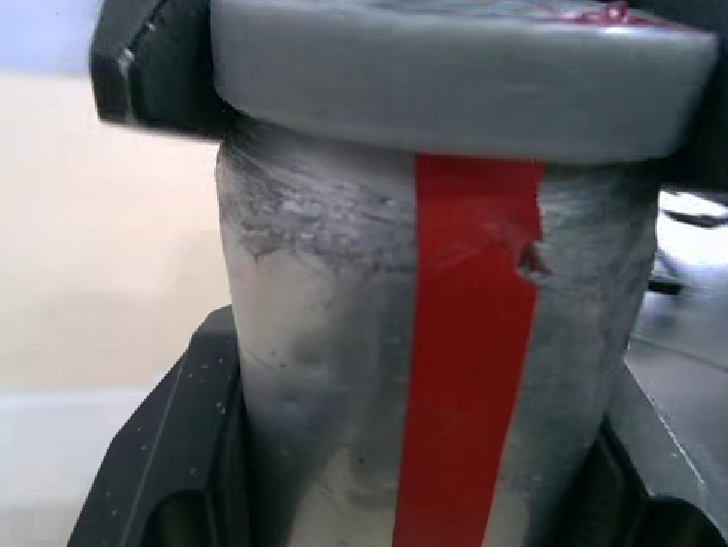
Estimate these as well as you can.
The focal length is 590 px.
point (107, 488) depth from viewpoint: 57 mm
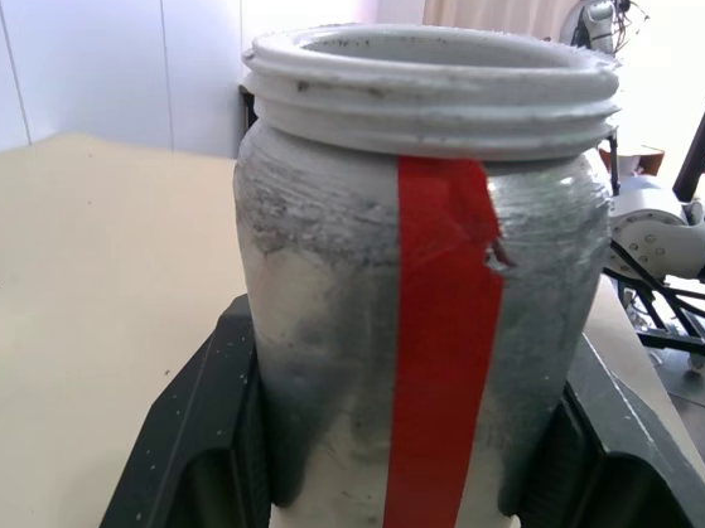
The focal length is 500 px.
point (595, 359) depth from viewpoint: 70 mm
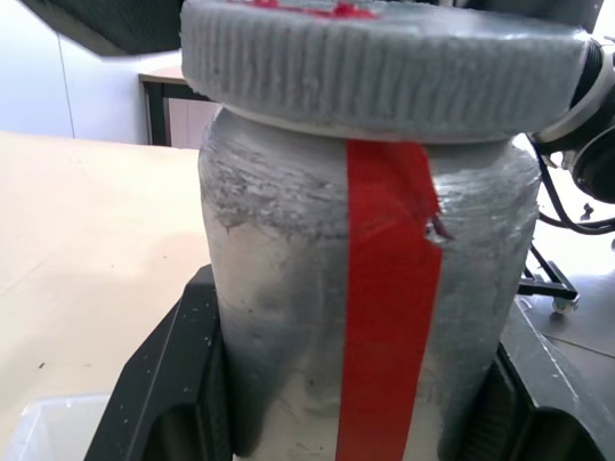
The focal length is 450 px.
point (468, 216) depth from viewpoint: 56 mm
